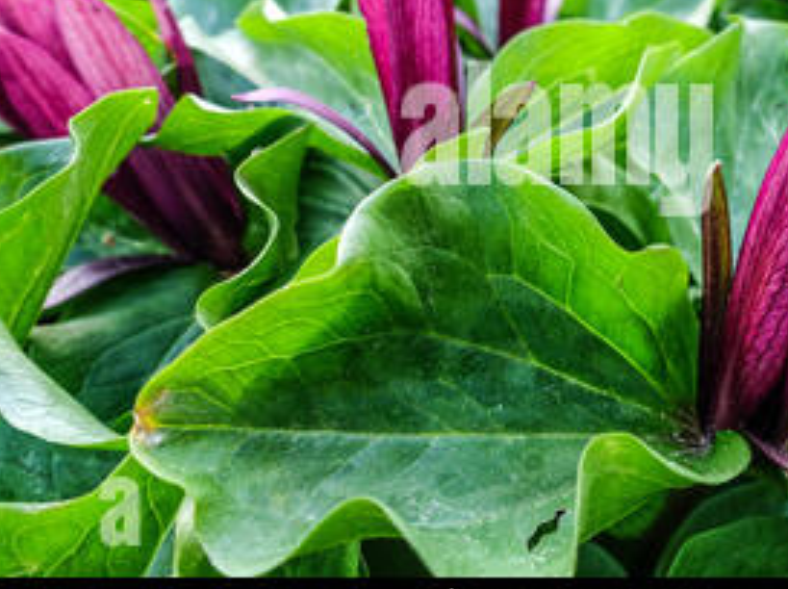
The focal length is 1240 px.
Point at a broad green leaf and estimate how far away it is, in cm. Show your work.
Location: (440, 388)
Edges: (139, 457), (694, 330)
Apparent span = sqrt((694 - 139)^2 + (457 - 330)^2) = 569 px
Real span ≈ 9.5 cm
Distance from the camera = focal length * real span / apparent span = 1240 * 9.5 / 569 = 20.7 cm
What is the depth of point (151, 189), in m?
0.264
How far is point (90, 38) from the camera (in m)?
0.255
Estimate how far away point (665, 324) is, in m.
0.225
